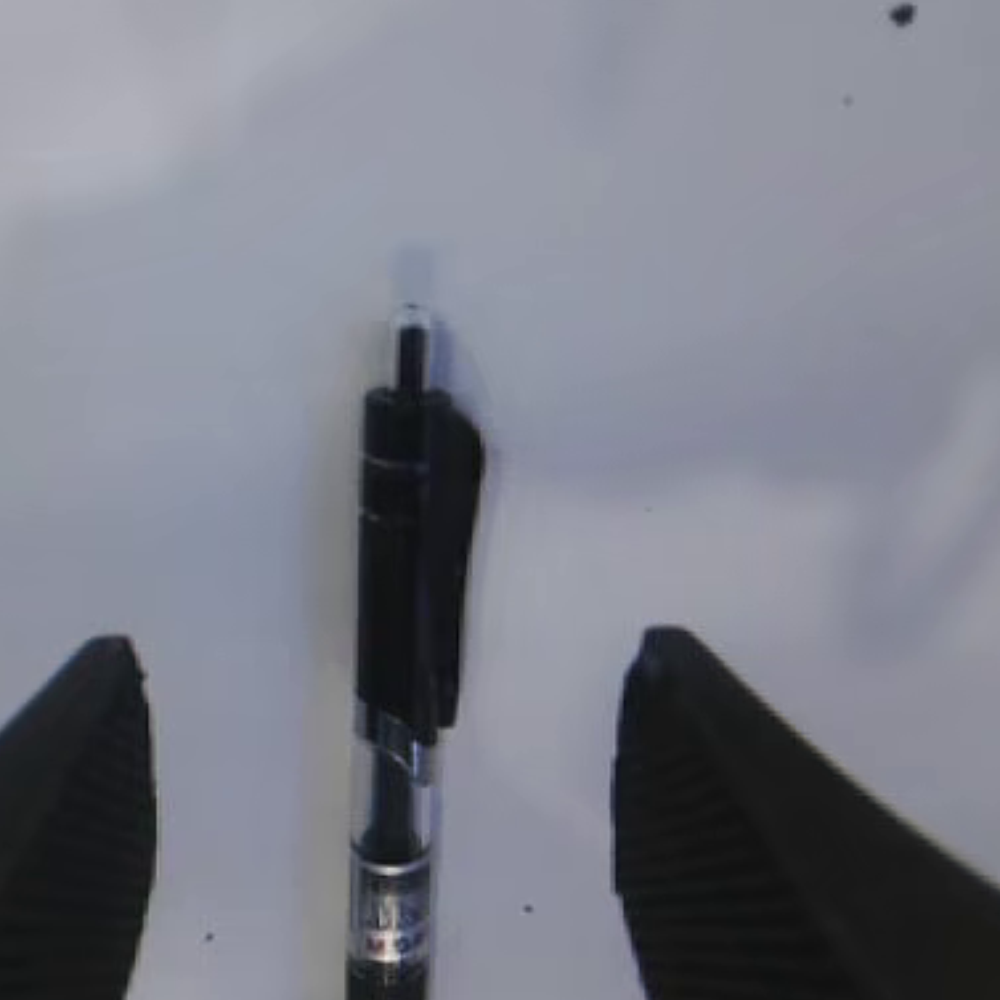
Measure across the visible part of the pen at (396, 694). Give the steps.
Physical span ≈ 1.4 cm
Edges: (355, 694), (456, 696)
Span in pixels = √((456 − 355)² + (696 − 694)²) = 101 px
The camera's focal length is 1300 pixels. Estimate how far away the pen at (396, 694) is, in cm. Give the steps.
Depth = focal length × physical span / span in pixels = 1300 × 1.4 / 101 = 18.0 cm
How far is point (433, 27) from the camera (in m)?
0.161
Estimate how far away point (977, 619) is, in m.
0.189
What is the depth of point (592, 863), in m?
0.193
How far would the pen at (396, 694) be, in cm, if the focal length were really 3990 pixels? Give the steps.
Depth = focal length × physical span / span in pixels = 3990 × 1.4 / 101 = 55.3 cm
